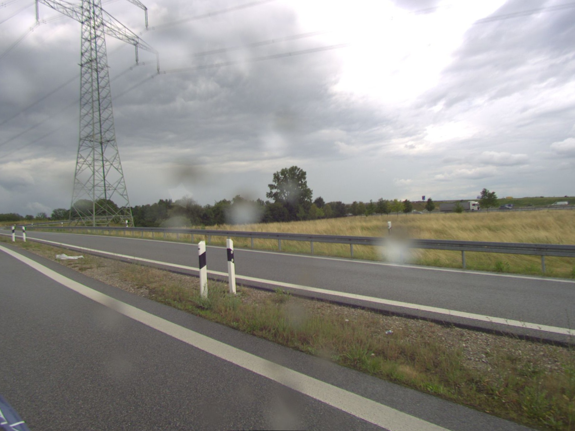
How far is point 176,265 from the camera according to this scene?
10.8m

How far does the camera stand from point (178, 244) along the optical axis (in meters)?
20.8

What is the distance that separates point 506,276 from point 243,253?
9.38 metres

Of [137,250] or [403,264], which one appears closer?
[403,264]

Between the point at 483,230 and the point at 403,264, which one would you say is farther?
the point at 483,230

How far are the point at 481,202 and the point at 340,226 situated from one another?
53.7 m

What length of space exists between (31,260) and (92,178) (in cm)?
7119

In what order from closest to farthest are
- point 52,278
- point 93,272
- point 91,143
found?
point 52,278
point 93,272
point 91,143

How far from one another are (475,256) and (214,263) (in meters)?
12.9

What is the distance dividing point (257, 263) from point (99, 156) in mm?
78681

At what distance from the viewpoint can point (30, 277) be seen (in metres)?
8.98

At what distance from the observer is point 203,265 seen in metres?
10.9

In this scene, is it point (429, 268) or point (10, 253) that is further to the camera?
point (10, 253)

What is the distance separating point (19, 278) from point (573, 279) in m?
13.5

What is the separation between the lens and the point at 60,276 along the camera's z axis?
902 cm

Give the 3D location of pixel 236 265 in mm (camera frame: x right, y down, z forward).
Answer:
(-1564, 1492, 10821)

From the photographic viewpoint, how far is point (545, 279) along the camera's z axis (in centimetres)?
878

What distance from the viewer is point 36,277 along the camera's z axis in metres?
9.04

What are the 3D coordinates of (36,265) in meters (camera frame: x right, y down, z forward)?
(-8.14, 1.58, 11.27)

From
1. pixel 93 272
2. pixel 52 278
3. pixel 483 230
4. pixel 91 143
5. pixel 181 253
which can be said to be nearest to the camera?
pixel 52 278

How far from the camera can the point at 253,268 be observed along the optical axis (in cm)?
1036

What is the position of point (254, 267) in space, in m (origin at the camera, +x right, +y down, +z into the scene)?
(-0.97, 1.49, 10.48)

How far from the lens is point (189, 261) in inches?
475
